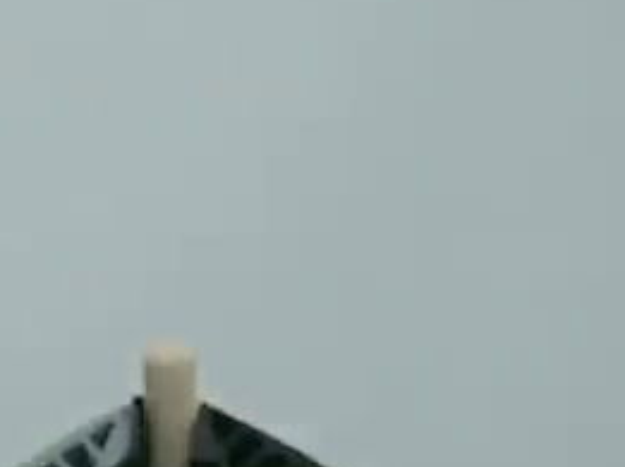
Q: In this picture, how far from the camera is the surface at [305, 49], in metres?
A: 0.442
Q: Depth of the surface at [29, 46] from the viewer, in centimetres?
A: 41.0
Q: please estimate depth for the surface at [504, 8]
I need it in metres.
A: 0.464
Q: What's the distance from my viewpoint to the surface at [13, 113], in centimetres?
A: 40.9
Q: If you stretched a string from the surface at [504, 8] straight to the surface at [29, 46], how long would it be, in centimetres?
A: 19.8
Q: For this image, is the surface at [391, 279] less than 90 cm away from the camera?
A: Yes.
